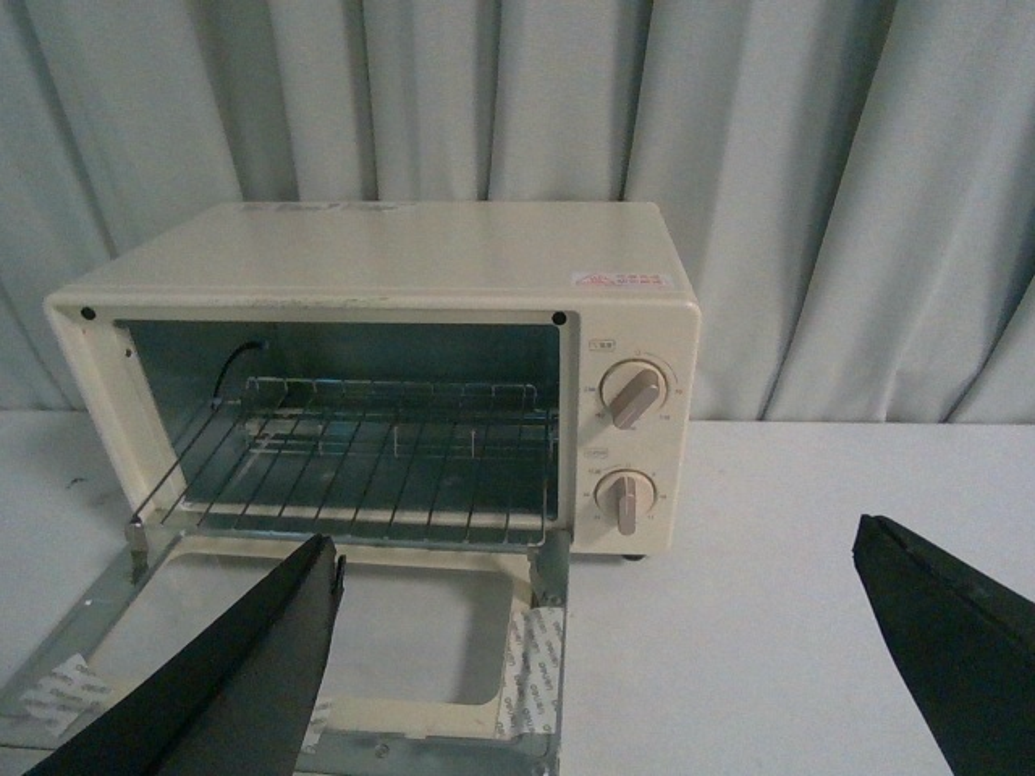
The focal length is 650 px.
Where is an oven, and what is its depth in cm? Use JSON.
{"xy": [443, 387], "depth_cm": 55.4}
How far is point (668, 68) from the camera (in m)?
0.435
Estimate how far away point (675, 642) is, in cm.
39.5
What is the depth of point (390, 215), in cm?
46.7
